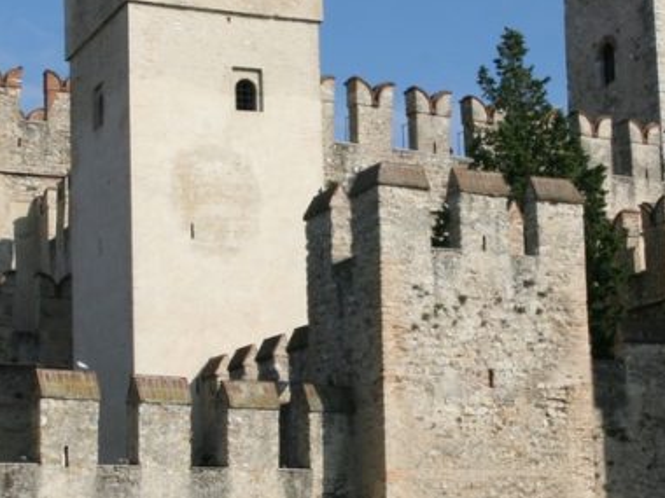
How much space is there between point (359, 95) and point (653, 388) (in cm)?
1260

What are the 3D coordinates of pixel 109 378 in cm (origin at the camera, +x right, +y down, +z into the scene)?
(-378, 219, 2986)

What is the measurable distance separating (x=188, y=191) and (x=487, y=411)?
8476mm

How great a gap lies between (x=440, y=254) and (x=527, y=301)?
1.52m

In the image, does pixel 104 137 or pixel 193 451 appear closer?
pixel 193 451

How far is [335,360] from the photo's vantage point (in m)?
24.5

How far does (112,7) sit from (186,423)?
10216mm

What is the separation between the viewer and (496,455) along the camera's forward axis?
927 inches

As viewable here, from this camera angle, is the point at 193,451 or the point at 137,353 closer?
the point at 193,451

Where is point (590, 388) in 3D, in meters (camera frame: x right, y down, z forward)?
(3.62, 1.96, 24.58)

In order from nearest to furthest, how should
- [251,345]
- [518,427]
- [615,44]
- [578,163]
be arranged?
1. [518,427]
2. [251,345]
3. [578,163]
4. [615,44]

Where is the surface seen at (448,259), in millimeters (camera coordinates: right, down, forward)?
(1592, 143, 23993)

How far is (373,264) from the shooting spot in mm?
23558

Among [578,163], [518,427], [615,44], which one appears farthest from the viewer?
[615,44]

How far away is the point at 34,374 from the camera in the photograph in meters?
25.8

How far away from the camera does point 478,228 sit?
24421 millimetres

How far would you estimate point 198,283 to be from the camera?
97.8 ft

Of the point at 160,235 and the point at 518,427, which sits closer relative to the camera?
the point at 518,427

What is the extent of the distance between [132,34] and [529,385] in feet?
33.6

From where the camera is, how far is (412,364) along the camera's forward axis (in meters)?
23.4

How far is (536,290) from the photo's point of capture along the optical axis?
80.6 feet

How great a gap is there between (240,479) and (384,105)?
15.1m

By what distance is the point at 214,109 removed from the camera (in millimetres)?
30574
